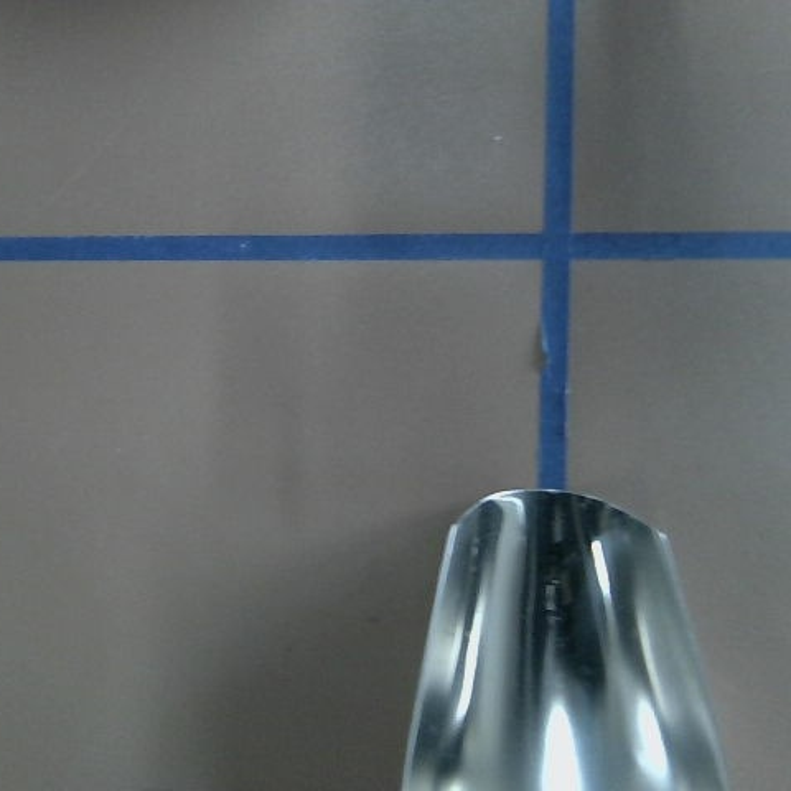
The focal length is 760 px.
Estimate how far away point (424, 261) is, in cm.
28.7
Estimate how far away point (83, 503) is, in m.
0.294
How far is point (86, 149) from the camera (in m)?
0.308
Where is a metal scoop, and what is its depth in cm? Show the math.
Position in the image: (562, 683)
Opposite edges: (427, 641), (692, 641)
Size in the image = 692 - 427 = 265 px
Actual size ~ 8.6 cm
Depth = focal length * actual size / size in the image = 760 * 8.6 / 265 = 24.7 cm
